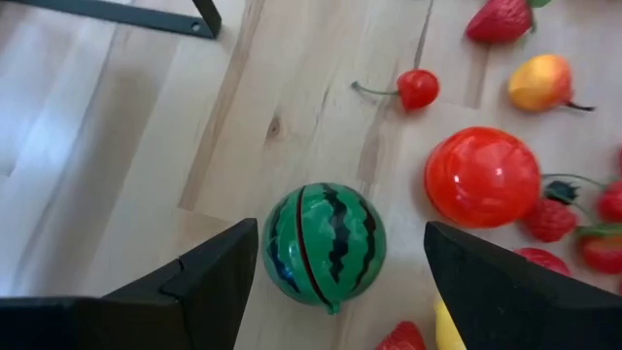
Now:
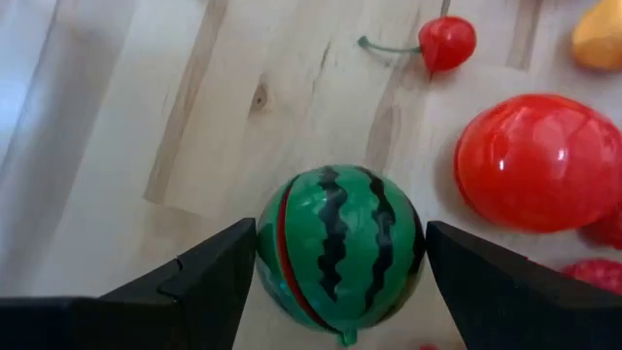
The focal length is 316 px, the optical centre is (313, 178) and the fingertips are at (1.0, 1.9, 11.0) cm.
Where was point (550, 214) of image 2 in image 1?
[492, 214]
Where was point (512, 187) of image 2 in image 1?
[464, 194]
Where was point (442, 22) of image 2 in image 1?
[414, 74]
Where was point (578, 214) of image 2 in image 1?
[510, 213]
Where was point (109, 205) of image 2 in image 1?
[148, 213]
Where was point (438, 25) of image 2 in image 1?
[411, 76]
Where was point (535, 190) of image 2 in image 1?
[481, 196]
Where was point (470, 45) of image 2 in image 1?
[435, 91]
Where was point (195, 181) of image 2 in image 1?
[221, 193]
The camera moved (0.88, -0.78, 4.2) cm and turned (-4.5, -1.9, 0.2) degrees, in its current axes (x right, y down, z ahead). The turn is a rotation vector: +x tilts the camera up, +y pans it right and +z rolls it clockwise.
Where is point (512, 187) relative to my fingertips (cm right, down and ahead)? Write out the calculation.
Same point in image 1: (464, 194)
Lens distortion: small
Without the rotation = (464, 194) rotated by (4.5, 1.9, -0.2) degrees = (477, 169)
Shift in x = 477 - 512 = -35 px
Pixels from centre = 477 - 313 = 164 px
Depth = (focal length * move right - pixels from centre * move ahead) / shift = (316 * 0.88 - 164 * 4.2) / (-35) = (278.08 - 688.8) / (-35) = -410.72 / (-35) = 11.7 cm
Right of the camera = (x - centre x) * depth / focal length = (512 - 313) * 11.7 / 316 = 7.4 cm
Down from the camera = (y - centre y) * depth / focal length = (187 - 178) * 11.7 / 316 = 0.3 cm
From the fingertips = (right, down, depth) - fingertips = (7.4, 0.3, 11.7) - (1.0, 1.9, 11.0) = (6.4, -1.6, 0.7) cm
If I closed now, would that point be between the fingertips? no
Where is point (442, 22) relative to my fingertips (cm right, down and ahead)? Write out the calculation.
Same point in image 1: (414, 74)
Lens distortion: small
Without the rotation = (414, 74) rotated by (4.5, 1.9, -0.2) degrees = (428, 44)
Shift in y = 44 - 22 = 22 px
Pixels from centre = 44 - 178 = -134 px
Depth = (focal length * move down - pixels from centre * move ahead) / shift = (316 * (-0.78) - (-134) * 4.2) / 22 = (-246.48 - (-562.8)) / 22 = 316.32 / 22 = 14.4 cm
Right of the camera = (x - centre x) * depth / focal length = (442 - 313) * 14.4 / 316 = 5.9 cm
Down from the camera = (y - centre y) * depth / focal length = (22 - 178) * 14.4 / 316 = -7.1 cm
From the fingertips = (right, down, depth) - fingertips = (5.9, -7.1, 14.4) - (1.0, 1.9, 11.0) = (4.9, -9.0, 3.4) cm
If I closed now, would that point be between the fingertips? no
